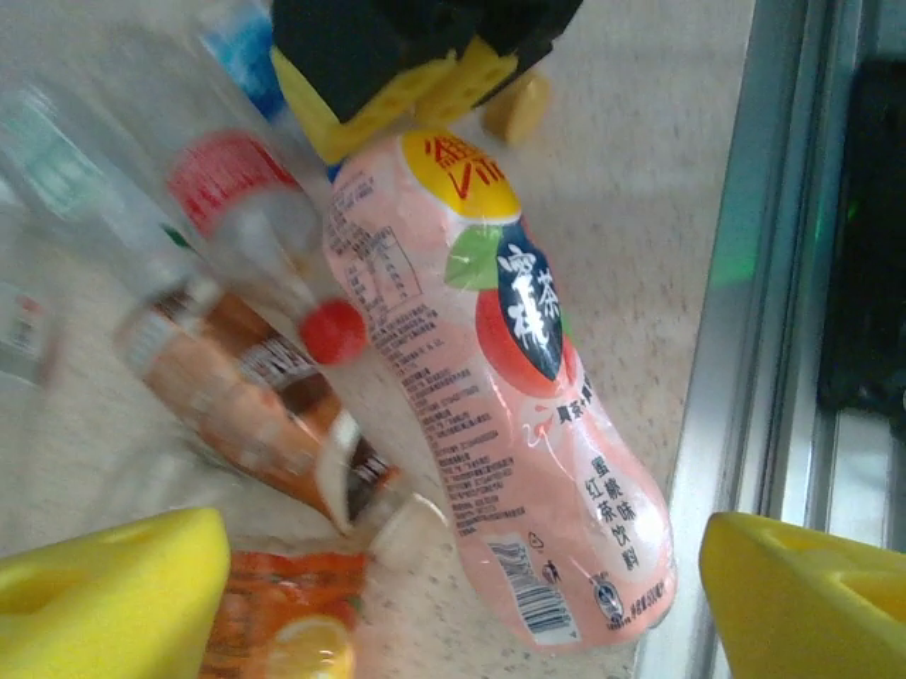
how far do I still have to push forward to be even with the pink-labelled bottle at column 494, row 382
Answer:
6.8 centimeters
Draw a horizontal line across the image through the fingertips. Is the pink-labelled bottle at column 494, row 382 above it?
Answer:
yes
